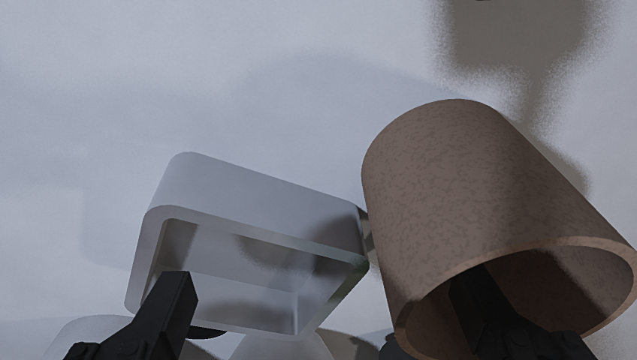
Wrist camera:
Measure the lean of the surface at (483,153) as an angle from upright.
Around 1 deg.
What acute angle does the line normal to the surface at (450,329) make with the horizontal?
Around 0 deg.
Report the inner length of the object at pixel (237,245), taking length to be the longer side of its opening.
Around 9.0 cm.
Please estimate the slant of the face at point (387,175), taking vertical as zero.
Around 1 deg.
